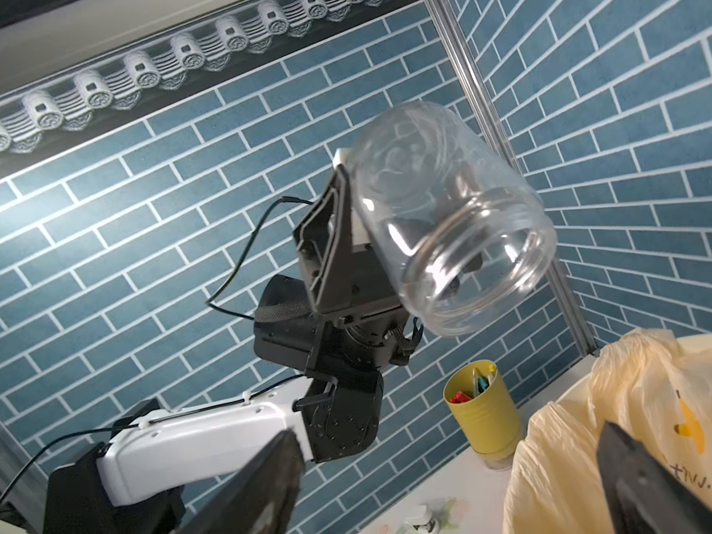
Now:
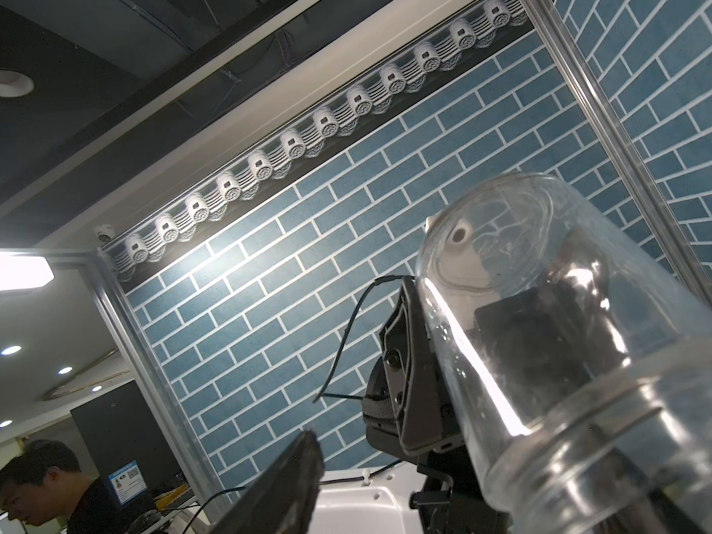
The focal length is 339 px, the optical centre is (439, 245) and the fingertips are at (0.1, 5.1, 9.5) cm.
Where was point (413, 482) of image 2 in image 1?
[296, 392]
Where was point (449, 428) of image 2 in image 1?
[356, 300]
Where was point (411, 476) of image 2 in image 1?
[294, 389]
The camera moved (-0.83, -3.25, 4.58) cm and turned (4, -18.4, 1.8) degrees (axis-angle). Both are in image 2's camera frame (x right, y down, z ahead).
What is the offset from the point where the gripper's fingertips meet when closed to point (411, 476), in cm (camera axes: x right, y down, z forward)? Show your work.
Match in image 1: (294, 389)
Lens distortion: small
With the camera's turn undone = (294, 389) rotated by (-4, 18.4, -1.8) degrees = (413, 408)
Parallax in y = 408 - 476 = -68 px
Pixels from centre = 408 - 245 = 163 px
Depth = (focal length * move down - pixels from centre * move ahead) / parallax = (339 * (-3.25) - 163 * 4.58) / (-68) = (-1101.75 - 746.54) / (-68) = -1848.29 / (-68) = 27.2 cm
Right of the camera ~ -2.3 cm
Down from the camera ~ 17.2 cm
Offset = (right, down, depth) - fingertips = (-2.3, 17.2, 27.2) - (0.1, 5.1, 9.5) = (-2.4, 12.1, 17.7) cm
If I closed now, would that point be between the fingertips? no
